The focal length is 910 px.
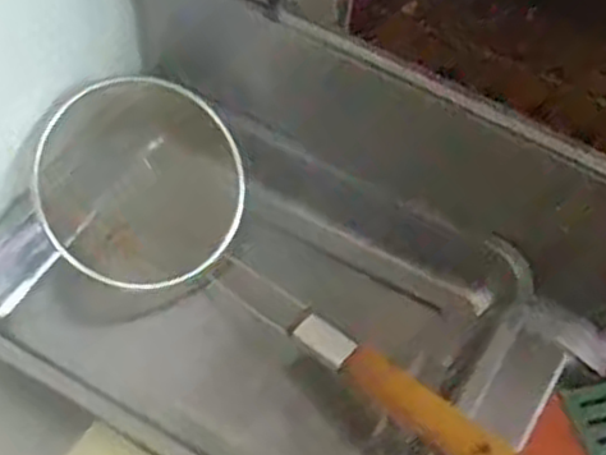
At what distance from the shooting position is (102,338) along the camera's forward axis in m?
0.657

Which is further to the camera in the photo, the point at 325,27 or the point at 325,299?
the point at 325,299

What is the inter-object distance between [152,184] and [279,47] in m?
0.145

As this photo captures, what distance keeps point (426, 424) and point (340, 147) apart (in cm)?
23.3

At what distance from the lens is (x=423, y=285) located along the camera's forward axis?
2.245ft

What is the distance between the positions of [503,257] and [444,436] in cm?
16.2

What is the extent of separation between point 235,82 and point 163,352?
21.4cm

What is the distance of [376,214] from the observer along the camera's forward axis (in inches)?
27.44

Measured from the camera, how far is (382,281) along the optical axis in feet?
2.267

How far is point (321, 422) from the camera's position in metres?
0.637

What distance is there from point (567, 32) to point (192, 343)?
337mm

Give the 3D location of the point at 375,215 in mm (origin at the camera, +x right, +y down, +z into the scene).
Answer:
(55, -9, 698)

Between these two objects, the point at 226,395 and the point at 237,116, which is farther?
the point at 237,116

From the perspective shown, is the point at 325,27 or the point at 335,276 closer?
the point at 325,27

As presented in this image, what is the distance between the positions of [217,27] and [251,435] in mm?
308

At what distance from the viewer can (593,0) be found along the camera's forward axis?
59.8 cm

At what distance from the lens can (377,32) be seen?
695 millimetres

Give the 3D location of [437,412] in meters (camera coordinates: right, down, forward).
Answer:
(0.084, 0.115, 0.564)

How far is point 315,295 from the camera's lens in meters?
0.695

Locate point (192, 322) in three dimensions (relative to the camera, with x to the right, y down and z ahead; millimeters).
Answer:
(-83, 71, 674)

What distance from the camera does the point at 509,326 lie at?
2.159 ft
